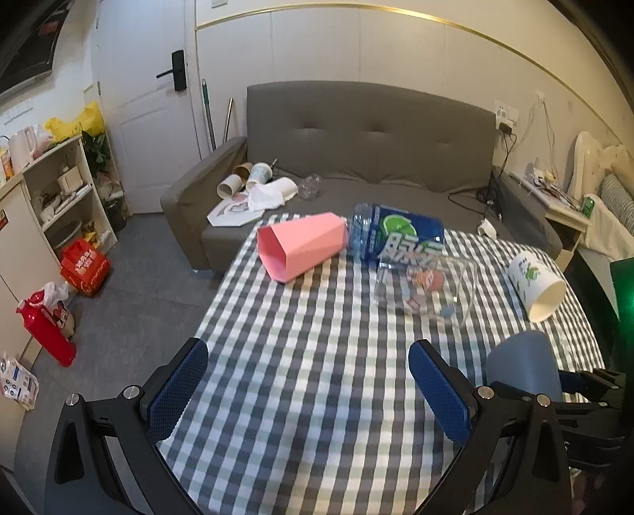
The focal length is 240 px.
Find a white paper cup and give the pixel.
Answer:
(536,283)

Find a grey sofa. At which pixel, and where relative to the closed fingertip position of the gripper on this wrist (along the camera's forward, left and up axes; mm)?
(368, 159), offset (789, -252, 504)

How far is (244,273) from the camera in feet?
0.922

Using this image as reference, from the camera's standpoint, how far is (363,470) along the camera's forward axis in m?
0.129

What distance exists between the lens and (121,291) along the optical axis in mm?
943

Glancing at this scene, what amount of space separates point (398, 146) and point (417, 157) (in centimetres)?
9.0

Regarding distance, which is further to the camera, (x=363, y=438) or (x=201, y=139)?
(x=201, y=139)

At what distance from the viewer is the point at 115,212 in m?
1.305

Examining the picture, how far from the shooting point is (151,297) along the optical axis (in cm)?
91.9

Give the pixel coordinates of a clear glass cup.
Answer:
[425,289]

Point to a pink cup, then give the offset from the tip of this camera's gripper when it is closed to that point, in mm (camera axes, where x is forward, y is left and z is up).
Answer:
(301, 251), offset (109, 6, 55)

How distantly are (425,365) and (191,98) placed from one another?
141.2cm

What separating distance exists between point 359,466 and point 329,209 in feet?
2.421

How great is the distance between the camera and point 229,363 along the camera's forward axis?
19.7 cm

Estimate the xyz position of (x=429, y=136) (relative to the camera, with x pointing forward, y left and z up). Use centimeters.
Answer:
(81.2, -50.6, 56.4)

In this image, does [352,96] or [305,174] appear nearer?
[352,96]

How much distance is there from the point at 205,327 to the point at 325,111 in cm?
96.1

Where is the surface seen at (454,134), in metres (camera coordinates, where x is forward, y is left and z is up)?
(0.779, -0.623, 0.582)

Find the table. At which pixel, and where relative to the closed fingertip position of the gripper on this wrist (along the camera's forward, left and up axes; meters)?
[301,356], offset (0.073, 0.005, -0.039)

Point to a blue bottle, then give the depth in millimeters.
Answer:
(396, 238), 245 millimeters

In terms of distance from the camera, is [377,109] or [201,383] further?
[377,109]

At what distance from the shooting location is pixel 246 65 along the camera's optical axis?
31.51 inches

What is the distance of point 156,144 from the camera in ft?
3.658
